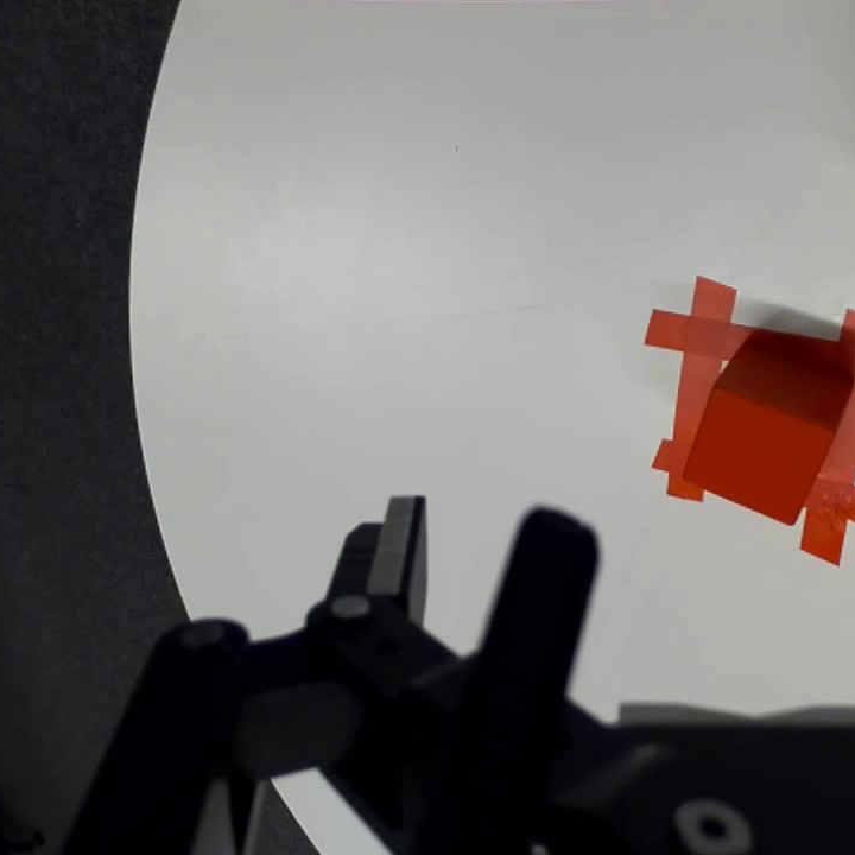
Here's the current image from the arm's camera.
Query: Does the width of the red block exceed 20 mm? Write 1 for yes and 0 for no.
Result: 1
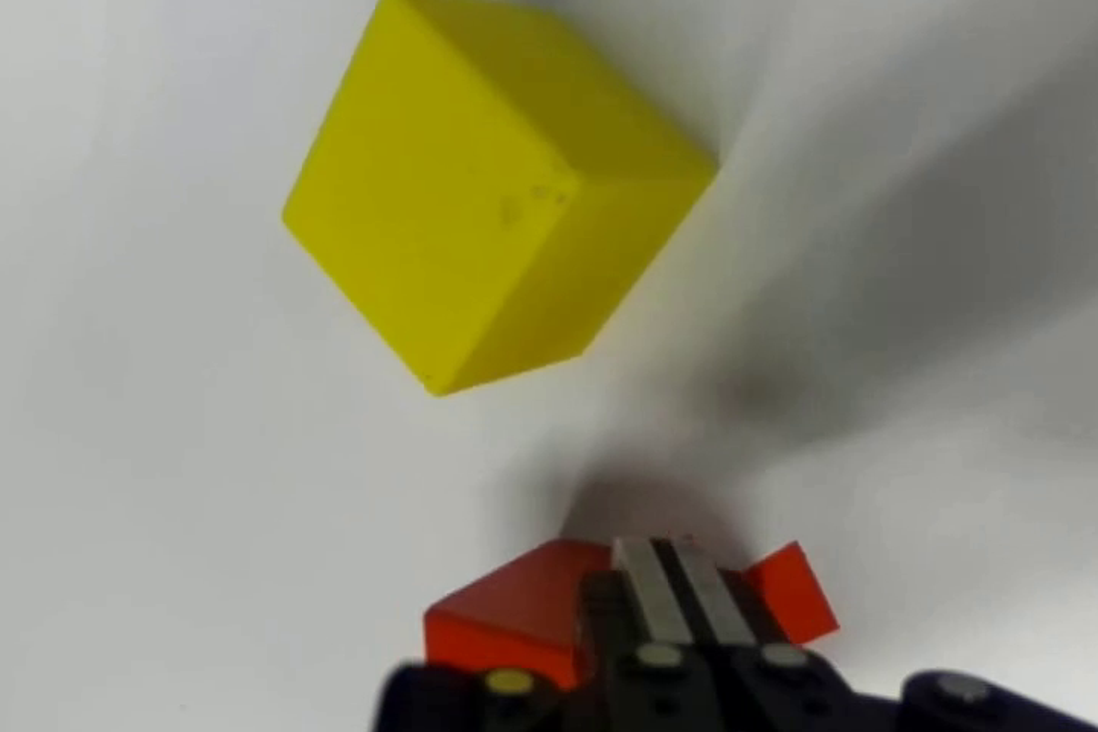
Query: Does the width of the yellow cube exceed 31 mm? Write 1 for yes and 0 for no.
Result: 1
